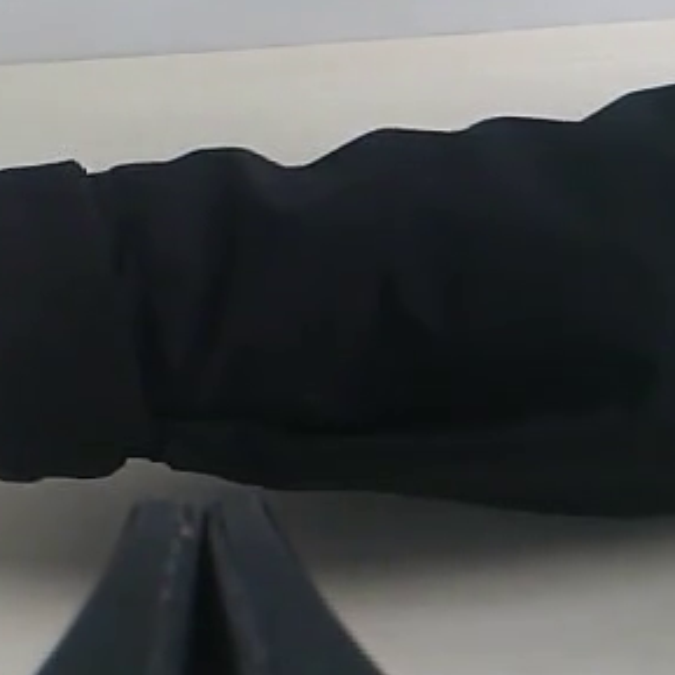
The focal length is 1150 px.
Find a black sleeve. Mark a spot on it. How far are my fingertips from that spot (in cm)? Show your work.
Where the fingertips would meet: at (201, 588), depth ≈ 12.0 cm
Black sleeve: at (659, 304), depth ≈ 26.9 cm
Ahead = object depth − fingertip depth = 26.9 − 12.0 = 14.9 cm
Right of the fingertips ≈ 10.8 cm
Down from the fingertips ≈ -2.5 cm
Total distance = √(ahead² + right² + down²) = √(14.9² + 10.8² + (-2.5)²) = 18.6 cm
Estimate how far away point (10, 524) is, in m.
0.366
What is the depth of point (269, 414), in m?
0.276
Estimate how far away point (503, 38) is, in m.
0.649
